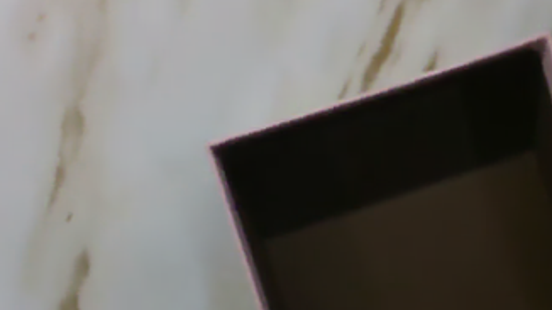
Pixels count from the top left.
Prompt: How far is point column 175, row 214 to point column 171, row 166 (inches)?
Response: 0.9 inches

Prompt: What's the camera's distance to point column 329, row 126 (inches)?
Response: 14.4 inches

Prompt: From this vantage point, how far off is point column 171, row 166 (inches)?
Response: 14.9 inches

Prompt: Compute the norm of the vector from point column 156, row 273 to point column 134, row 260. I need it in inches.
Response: 0.5 inches

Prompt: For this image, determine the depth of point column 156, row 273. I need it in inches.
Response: 14.8 inches

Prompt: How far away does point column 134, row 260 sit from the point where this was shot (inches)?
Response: 14.9 inches

